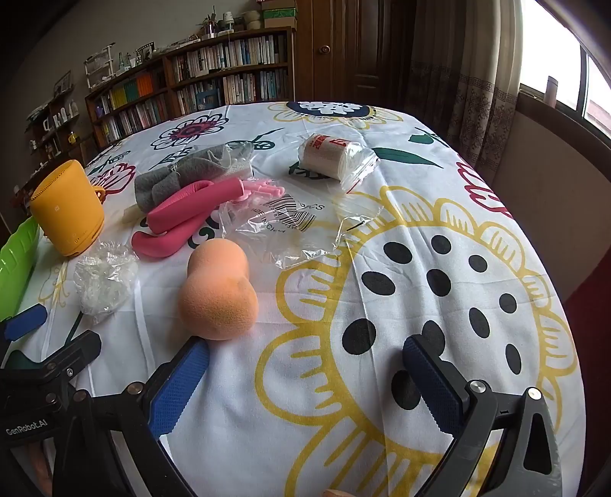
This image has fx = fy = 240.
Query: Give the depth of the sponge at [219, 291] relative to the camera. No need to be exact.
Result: 0.09 m.
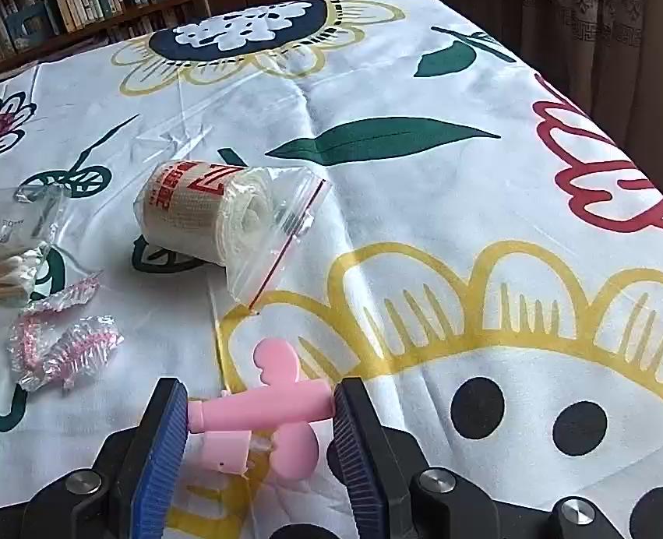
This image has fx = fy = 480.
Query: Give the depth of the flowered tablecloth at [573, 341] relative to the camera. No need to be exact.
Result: 0.15 m.
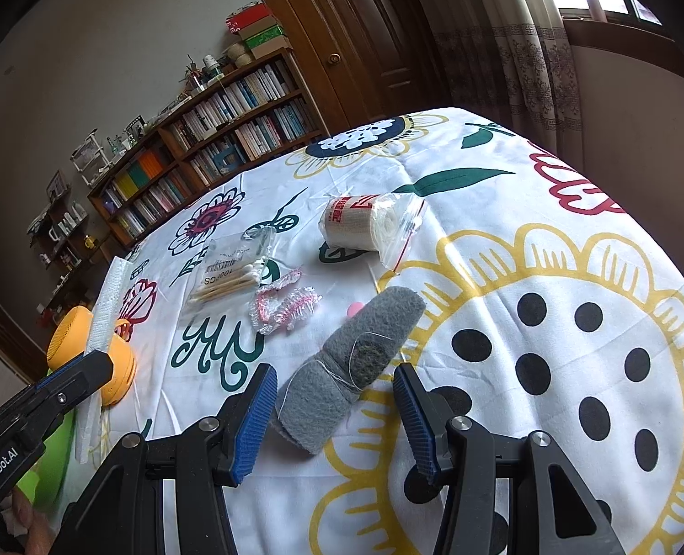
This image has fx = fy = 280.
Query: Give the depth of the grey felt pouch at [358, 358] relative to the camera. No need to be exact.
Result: 0.12 m.
